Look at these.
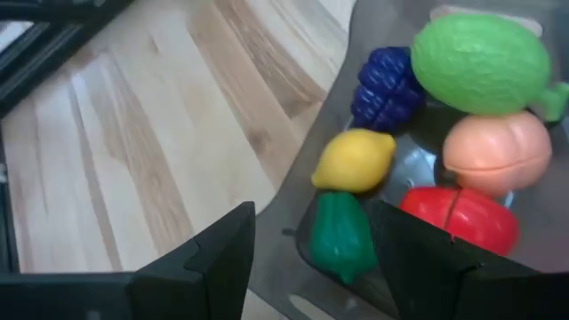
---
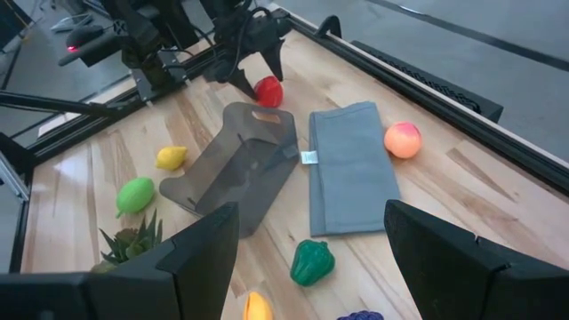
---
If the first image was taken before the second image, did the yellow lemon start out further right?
Yes

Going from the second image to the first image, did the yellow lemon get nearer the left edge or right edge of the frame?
Right edge

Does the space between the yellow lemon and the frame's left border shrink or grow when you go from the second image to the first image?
Grow

